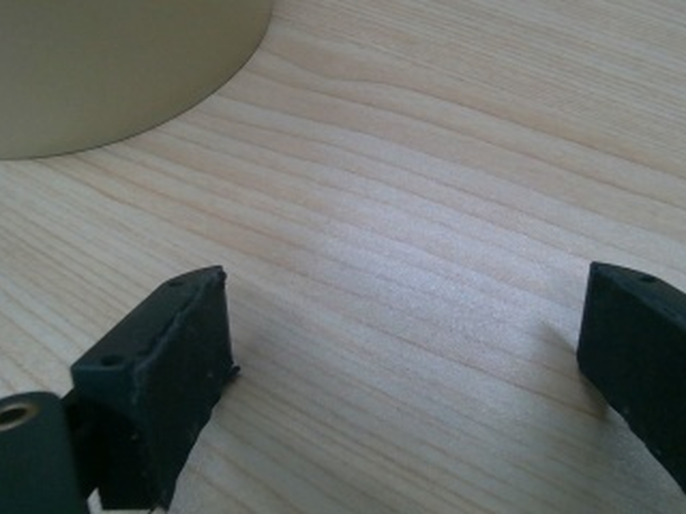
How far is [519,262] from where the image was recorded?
11.5cm

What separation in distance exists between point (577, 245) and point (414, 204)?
0.141ft

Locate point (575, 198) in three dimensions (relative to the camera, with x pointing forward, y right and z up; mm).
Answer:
(123, 63, 16)

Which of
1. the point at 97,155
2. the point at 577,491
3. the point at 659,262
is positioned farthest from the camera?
the point at 97,155

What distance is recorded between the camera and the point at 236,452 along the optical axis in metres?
0.096

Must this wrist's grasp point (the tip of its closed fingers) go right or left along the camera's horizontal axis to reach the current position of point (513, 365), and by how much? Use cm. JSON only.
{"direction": "right", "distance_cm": 2.4}

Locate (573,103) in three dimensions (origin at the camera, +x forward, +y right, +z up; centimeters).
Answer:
(14.1, 7.2, 4.8)

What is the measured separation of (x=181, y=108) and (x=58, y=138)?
0.034 metres

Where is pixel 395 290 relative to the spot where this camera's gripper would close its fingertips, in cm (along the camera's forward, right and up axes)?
(0.1, -0.2, -0.2)

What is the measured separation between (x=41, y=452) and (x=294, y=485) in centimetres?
5.5

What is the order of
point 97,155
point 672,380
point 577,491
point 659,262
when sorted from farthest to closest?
point 97,155 → point 659,262 → point 577,491 → point 672,380

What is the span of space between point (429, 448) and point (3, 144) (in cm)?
13.7

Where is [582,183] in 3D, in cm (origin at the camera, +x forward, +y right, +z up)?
(12.6, 6.6, 2.1)

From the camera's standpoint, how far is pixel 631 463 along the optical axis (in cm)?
9.1

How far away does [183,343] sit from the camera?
69 mm

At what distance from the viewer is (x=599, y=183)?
0.125m

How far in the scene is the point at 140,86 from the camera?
0.130 m

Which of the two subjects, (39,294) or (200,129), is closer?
(39,294)

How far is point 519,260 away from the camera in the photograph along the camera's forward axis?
115 millimetres

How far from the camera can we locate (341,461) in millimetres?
94

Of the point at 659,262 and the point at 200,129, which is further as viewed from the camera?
the point at 200,129

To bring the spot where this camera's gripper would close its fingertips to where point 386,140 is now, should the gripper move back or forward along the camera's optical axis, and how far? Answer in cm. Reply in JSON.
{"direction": "forward", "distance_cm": 2.4}

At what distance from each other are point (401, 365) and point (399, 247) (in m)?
0.030

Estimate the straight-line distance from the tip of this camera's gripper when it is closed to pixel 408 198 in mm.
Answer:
26

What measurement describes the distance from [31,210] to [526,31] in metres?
0.165

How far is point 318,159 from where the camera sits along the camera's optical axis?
0.133m

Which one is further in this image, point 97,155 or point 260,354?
point 97,155
